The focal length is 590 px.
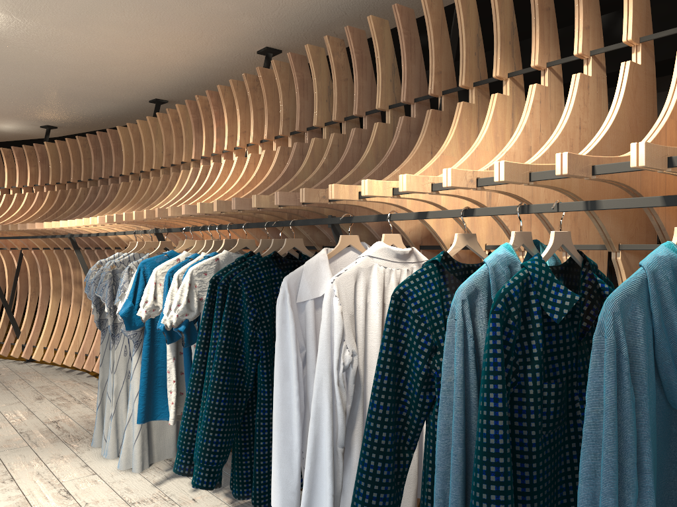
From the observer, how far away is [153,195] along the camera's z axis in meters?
5.12

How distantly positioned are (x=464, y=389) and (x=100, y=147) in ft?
18.7

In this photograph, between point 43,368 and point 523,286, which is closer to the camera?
point 523,286

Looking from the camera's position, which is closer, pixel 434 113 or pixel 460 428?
pixel 460 428

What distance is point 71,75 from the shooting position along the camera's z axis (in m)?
4.95

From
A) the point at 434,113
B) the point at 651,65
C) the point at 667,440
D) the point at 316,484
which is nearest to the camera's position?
the point at 667,440

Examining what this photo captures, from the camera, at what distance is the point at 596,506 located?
4.05ft

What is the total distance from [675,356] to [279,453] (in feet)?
4.36

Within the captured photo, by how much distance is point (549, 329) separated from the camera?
1536 millimetres

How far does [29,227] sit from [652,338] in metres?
5.48

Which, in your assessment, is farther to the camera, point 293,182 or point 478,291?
point 293,182

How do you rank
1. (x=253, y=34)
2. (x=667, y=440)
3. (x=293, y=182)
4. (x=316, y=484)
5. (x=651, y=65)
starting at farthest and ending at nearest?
(x=253, y=34) → (x=293, y=182) → (x=651, y=65) → (x=316, y=484) → (x=667, y=440)

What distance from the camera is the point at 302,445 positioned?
7.05ft

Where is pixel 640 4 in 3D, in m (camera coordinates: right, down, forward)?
(1.08, -0.86, 2.09)

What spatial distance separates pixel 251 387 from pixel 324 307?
2.46ft

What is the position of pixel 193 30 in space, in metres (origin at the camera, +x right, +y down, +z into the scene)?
(-0.98, -1.43, 3.94)

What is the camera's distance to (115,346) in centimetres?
370

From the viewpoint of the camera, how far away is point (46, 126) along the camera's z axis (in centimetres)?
695

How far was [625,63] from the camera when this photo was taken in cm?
206

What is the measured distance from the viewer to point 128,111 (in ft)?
20.7

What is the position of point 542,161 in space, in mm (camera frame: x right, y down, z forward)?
(704, -284, 2024)

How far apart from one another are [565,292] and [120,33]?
3.58 metres

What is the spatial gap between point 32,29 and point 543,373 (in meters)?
3.93
